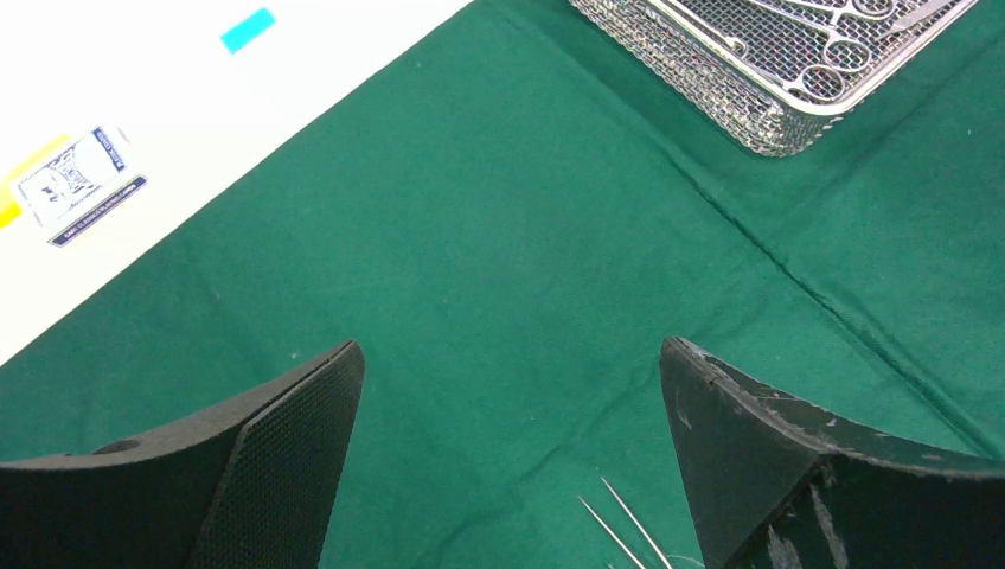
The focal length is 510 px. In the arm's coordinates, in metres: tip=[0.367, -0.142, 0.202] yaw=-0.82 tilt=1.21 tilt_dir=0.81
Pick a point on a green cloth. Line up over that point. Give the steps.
Green cloth: pixel (511, 222)
Spot straight below the gripper: (554, 412)
Gap right in the picture ≈ -0.025 m
Gap up in the picture ≈ 0.129 m
Picture right, in the arm's axes = (cos(yaw), sin(yaw)) = (cos(-0.82), sin(-0.82)) = (0.682, -0.731)
Picture up, in the arm's axes = (-sin(yaw), cos(yaw)) = (0.731, 0.682)
Move = gap right * picture right + gap up * picture up = -0.025 * (0.682, -0.731) + 0.129 * (0.731, 0.682) = (0.077, 0.106) m
Target = tip + move = (0.367, -0.142) + (0.077, 0.106) = (0.444, -0.036) m
Distance to move = sqrt(0.077^2 + 0.106^2) = 0.131 m
Lined up to begin with (within 0.02 m)? 0.131 >= 0.02, so no
